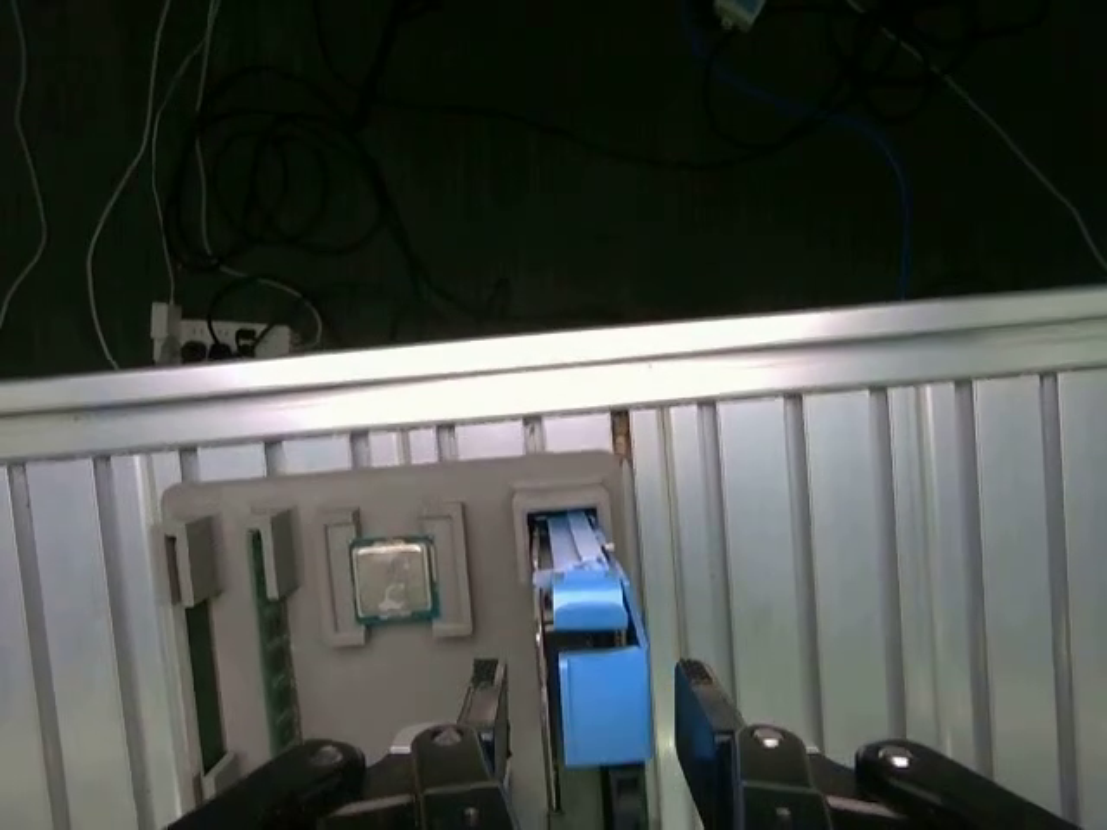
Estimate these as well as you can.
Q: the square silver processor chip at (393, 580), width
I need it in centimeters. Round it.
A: 4 centimeters.
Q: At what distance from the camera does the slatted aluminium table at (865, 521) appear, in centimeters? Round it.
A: 32 centimeters.
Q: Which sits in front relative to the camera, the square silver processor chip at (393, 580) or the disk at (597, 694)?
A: The disk.
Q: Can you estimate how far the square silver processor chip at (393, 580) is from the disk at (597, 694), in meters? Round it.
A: 0.16 meters.
